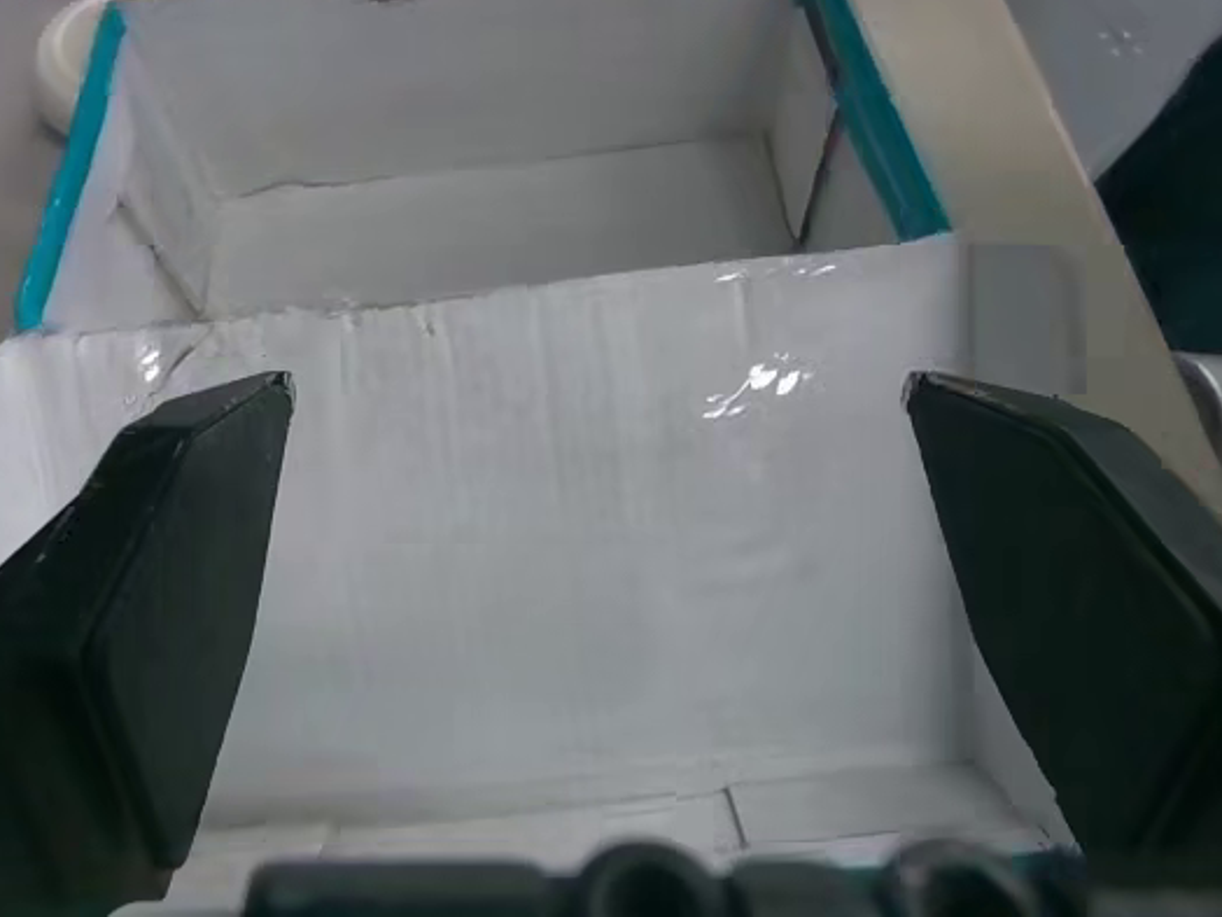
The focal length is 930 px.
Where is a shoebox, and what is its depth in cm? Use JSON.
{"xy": [654, 99], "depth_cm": 32.2}
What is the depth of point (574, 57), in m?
0.30
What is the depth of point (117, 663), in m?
0.06
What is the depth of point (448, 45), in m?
0.30
